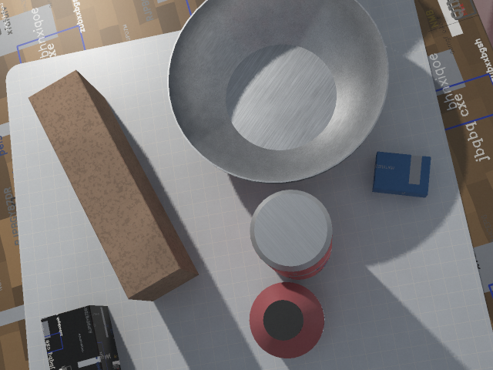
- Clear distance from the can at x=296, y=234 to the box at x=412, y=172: 5.7 cm
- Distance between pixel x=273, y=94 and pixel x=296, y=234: 19.8 cm
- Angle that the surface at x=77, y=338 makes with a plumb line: 90 degrees
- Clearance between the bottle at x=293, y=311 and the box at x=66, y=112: 7.1 cm
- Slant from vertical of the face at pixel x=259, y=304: 33 degrees
